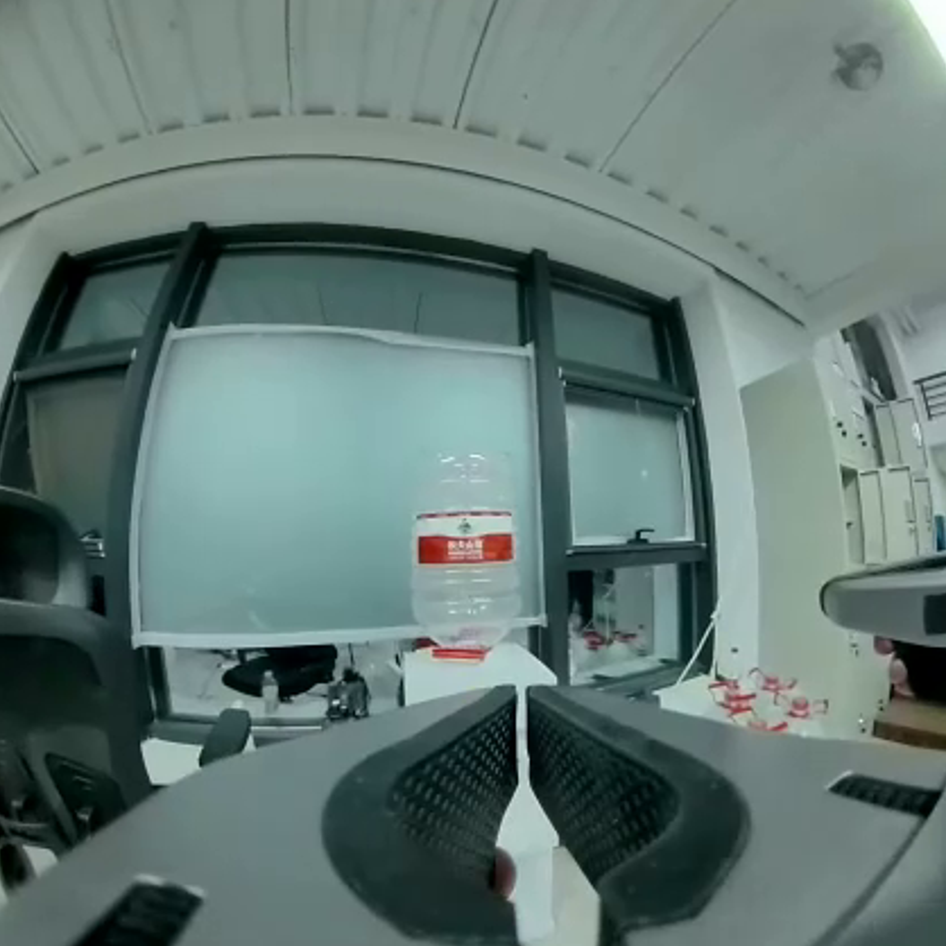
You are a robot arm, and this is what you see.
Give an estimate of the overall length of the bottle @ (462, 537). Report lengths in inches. around 16.1 inches
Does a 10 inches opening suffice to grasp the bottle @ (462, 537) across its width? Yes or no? yes
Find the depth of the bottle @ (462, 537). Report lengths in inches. around 25.4 inches
